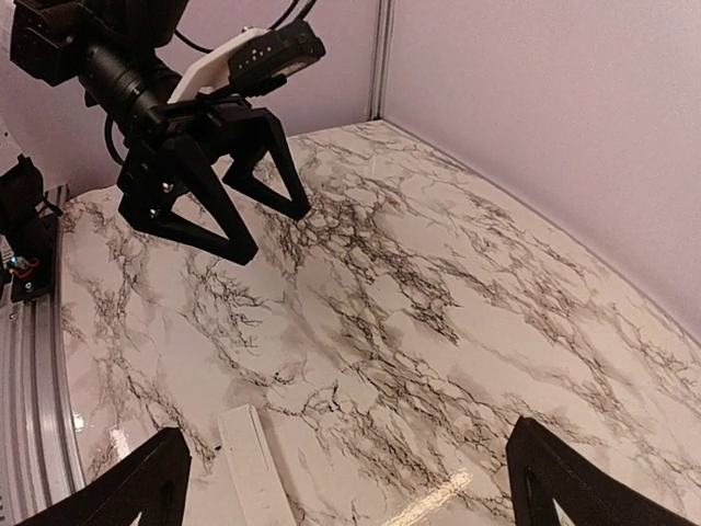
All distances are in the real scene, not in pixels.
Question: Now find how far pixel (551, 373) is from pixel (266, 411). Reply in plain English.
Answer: Measured point to point, pixel (266, 411) and pixel (551, 373) are 29.4 cm apart.

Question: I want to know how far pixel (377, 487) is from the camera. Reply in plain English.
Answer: Measured from the camera, pixel (377, 487) is 26.6 cm away.

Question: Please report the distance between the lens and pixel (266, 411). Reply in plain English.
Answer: The camera depth at pixel (266, 411) is 31.2 cm.

